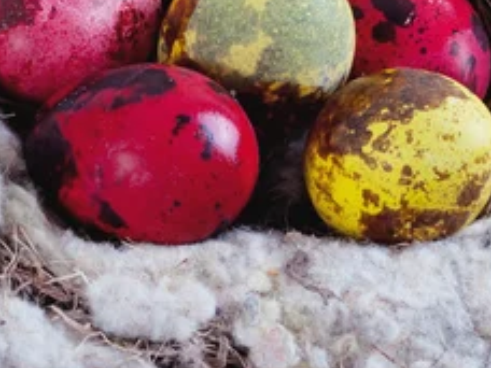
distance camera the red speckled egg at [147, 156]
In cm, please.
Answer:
30.9 cm
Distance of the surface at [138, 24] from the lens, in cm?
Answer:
33.3 cm
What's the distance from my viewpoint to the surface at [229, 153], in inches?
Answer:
12.3 in
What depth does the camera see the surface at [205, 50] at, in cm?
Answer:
32.5 cm
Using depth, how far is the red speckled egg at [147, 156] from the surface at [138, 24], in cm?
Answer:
3.2 cm
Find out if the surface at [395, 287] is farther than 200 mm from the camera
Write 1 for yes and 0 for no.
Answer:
1
